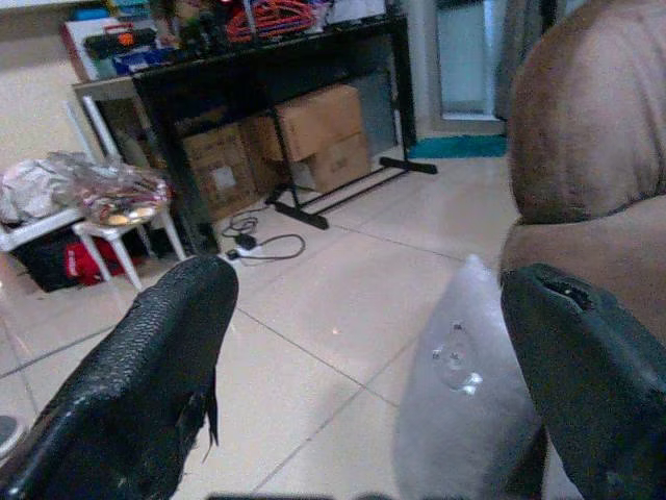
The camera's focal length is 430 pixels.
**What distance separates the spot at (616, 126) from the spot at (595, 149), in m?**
0.055 meters.

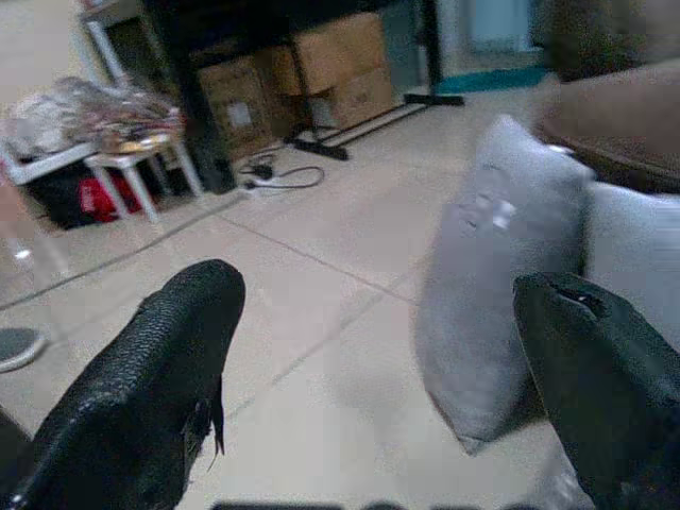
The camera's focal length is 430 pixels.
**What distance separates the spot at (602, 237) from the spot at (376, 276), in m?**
0.638 meters.

